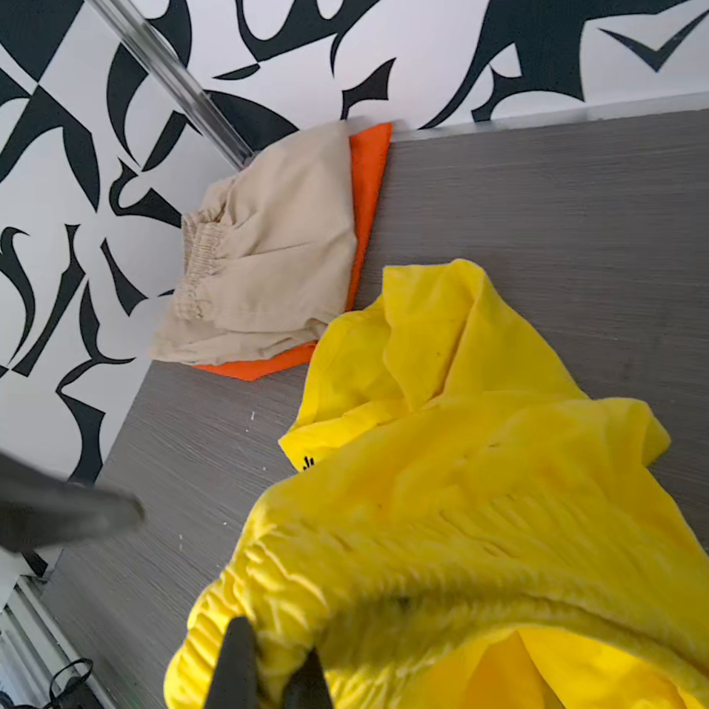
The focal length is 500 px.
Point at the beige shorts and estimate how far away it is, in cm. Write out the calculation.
Position in the image: (270, 236)
Opposite edges: (241, 360), (284, 138)
Size in pixels = sqrt((284 - 241)^2 + (360 - 138)^2) = 226 px
Real size ≈ 27.1 cm
Distance = focal length * real size / size in pixels = 500 * 27.1 / 226 = 60.0 cm
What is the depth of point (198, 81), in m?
0.767
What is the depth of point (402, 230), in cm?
57.2
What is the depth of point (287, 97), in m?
0.712
